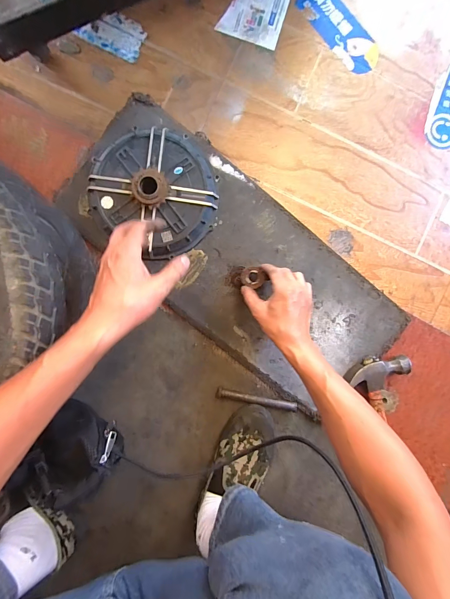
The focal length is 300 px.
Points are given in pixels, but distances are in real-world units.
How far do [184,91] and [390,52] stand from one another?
389 mm

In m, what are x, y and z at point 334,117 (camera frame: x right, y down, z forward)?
(0.210, -0.350, 0.585)

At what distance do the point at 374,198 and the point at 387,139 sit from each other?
11.1 cm

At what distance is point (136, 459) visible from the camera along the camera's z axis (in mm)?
559

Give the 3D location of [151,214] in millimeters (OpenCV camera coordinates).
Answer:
(-120, -139, 497)

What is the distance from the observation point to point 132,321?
30.8 cm

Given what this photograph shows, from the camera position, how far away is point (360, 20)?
56.1 centimetres

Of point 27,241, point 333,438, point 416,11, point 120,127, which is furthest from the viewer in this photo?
point 416,11

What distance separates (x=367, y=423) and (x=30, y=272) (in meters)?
0.419

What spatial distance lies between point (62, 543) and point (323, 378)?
48.5 centimetres

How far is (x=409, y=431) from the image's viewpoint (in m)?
0.574

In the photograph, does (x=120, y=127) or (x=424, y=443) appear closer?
(x=120, y=127)

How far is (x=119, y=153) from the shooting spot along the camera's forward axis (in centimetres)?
48.3

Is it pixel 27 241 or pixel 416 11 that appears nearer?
pixel 27 241

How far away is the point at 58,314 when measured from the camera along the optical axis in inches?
13.03

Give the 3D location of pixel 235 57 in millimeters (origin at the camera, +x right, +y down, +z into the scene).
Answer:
(19, -450, 564)

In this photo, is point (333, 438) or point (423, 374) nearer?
point (333, 438)

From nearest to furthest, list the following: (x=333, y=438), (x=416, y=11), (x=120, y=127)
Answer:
(x=333, y=438) < (x=120, y=127) < (x=416, y=11)

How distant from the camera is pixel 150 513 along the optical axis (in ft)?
1.815

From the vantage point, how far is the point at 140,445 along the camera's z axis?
1.844 feet

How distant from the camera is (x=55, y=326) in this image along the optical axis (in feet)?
1.086

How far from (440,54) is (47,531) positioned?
105.4cm

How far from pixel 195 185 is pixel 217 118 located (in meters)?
0.175
